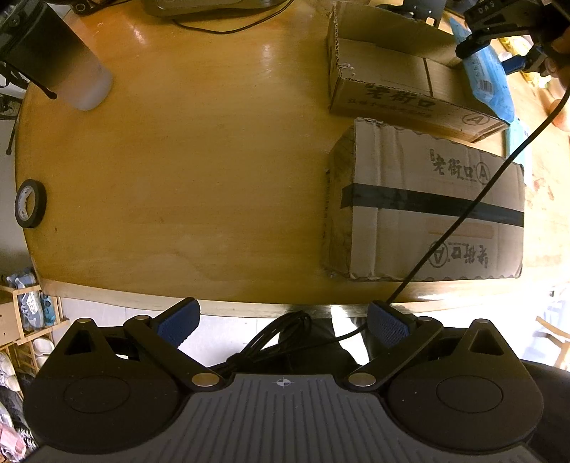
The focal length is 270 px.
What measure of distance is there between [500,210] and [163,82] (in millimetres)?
422

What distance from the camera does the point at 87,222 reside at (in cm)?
27.0

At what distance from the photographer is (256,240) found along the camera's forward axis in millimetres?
279

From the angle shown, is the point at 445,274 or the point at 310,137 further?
the point at 310,137

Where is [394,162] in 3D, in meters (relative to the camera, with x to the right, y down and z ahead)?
(0.091, -0.063, 0.198)

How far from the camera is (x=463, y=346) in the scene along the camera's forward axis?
0.07 metres

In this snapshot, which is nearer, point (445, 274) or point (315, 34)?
point (445, 274)

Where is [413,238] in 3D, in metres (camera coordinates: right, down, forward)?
(0.106, -0.001, 0.199)

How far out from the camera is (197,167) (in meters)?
0.28

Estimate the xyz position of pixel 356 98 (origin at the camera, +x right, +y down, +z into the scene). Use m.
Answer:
(0.077, -0.148, 0.242)

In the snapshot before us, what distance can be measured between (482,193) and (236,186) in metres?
0.26

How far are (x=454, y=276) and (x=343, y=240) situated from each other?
110 millimetres

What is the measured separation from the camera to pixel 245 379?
6.1cm

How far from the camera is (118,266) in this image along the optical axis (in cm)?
27.2

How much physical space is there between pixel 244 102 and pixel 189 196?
0.414ft

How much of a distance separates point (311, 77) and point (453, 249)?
0.25m

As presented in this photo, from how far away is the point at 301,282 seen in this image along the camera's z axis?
28.2 centimetres

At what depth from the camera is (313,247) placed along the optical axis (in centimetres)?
28.2

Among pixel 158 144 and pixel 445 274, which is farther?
pixel 158 144

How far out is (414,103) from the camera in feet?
0.76

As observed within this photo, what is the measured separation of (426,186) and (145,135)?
310mm
